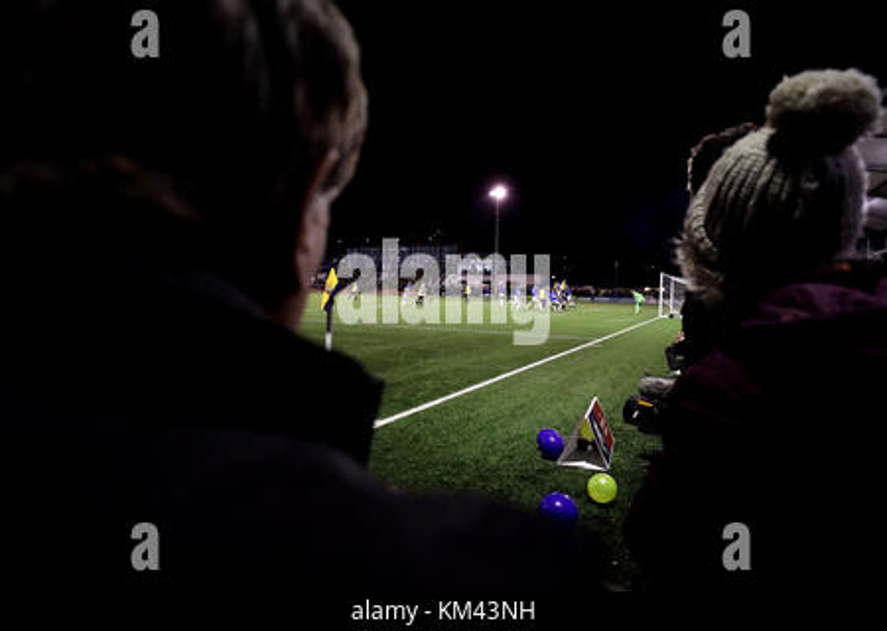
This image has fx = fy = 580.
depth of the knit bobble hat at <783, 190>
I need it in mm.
734 mm
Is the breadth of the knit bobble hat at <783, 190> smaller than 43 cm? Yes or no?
yes
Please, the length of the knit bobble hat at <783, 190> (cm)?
35.0 cm
